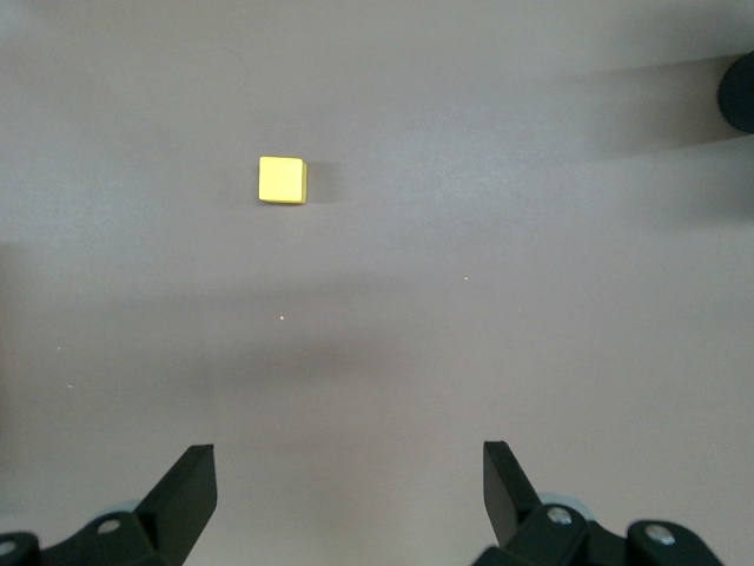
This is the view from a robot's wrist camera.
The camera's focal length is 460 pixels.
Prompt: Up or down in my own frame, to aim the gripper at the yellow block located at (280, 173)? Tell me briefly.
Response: Go up.

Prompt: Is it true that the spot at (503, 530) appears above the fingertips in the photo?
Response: No.

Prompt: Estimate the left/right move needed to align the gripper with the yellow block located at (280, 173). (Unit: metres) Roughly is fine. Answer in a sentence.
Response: For the fingers to line up with the yellow block located at (280, 173), the hand should shift 0.10 metres left.

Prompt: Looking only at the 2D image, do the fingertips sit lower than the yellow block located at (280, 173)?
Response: Yes.

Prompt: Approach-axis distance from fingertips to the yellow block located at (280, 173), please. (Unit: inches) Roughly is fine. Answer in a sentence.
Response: The approach depth from the fingertips to the yellow block located at (280, 173) is about 15 inches.

